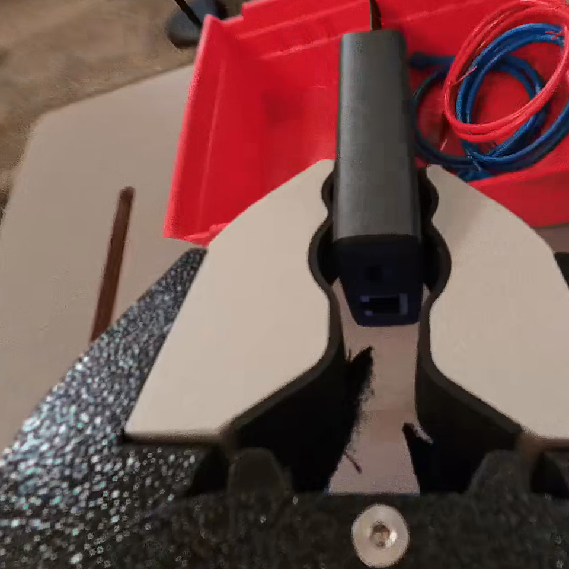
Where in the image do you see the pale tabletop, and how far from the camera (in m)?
(66, 189), 0.573 m

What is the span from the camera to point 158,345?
82 mm

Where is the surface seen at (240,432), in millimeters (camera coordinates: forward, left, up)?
(70, 4, -19)

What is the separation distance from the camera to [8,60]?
7.490 ft

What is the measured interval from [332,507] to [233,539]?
1.0cm

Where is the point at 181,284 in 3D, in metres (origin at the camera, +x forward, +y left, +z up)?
(0.092, 0.017, 0.001)

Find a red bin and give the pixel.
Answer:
[263, 102]

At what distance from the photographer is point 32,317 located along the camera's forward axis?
0.525 meters

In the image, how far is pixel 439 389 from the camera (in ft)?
0.230

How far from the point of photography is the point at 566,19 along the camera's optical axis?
266 mm

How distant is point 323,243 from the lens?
3.88 inches

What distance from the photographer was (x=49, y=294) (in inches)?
20.70

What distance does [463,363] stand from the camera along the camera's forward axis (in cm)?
7.1
